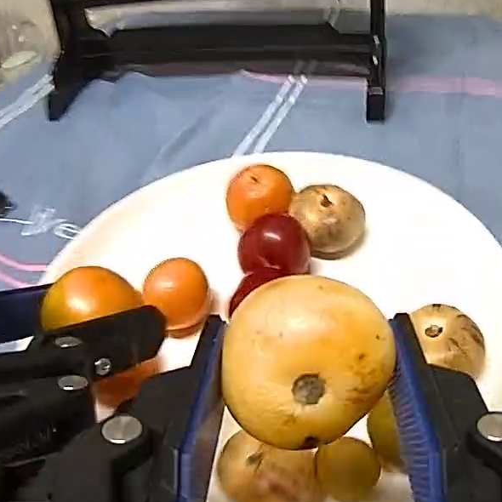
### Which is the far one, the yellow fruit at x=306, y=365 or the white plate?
the white plate

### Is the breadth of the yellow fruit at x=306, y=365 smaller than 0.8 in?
no

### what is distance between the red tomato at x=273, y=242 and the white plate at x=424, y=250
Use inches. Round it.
approx. 4 in

